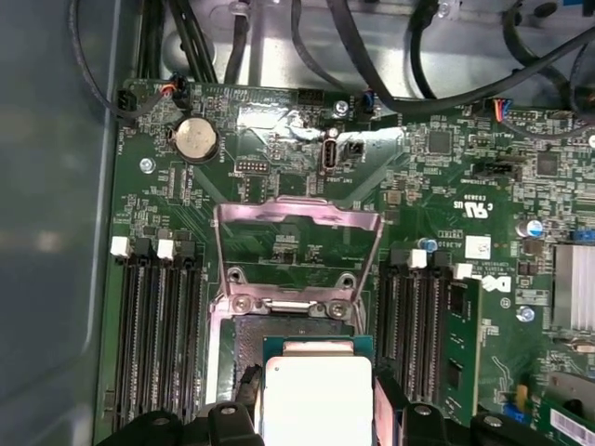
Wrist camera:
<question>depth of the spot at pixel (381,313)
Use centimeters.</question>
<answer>18.3 centimeters</answer>
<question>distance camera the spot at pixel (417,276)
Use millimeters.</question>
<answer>175 millimeters</answer>
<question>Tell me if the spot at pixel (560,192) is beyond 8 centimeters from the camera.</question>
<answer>Yes</answer>
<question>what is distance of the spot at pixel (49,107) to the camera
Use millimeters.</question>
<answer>134 millimeters</answer>
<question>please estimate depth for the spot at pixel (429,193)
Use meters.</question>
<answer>0.189 meters</answer>
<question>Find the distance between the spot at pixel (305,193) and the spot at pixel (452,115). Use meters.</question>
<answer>0.088 meters</answer>
